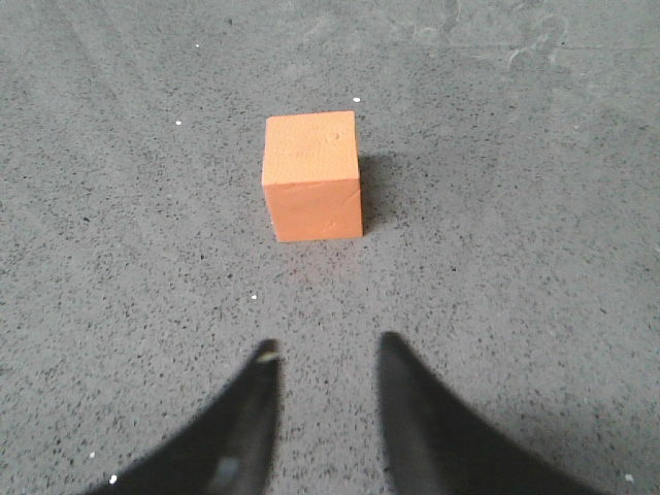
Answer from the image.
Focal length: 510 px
What's the depth to the orange cube in metres? Use a full sentence.
In camera coordinates, the orange cube has a depth of 0.306 m.
Find the left/right offset of the orange cube relative to the tips of the gripper. Give it in metres. Use a full sentence.
Measured left/right from the fingertips, the orange cube sits 0.014 m to the left.
